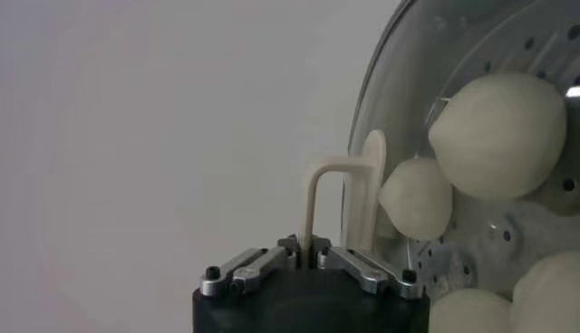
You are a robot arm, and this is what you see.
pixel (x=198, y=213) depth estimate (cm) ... 48
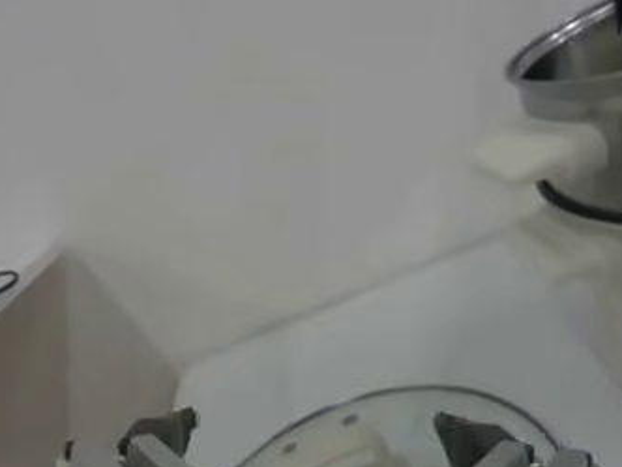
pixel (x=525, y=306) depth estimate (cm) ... 54
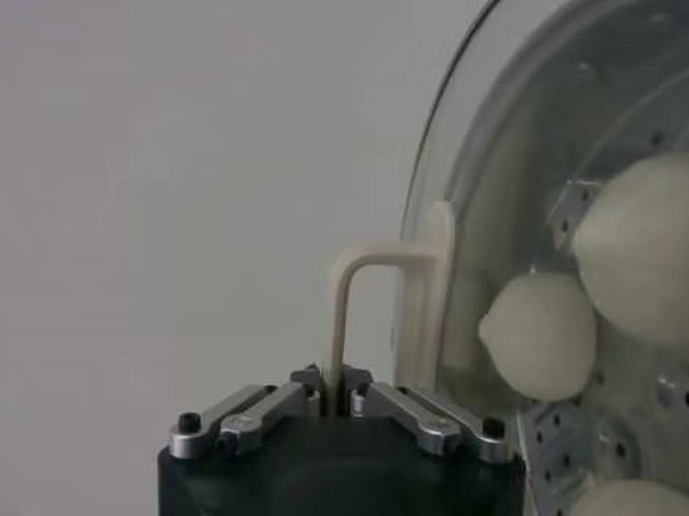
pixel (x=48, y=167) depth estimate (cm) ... 43
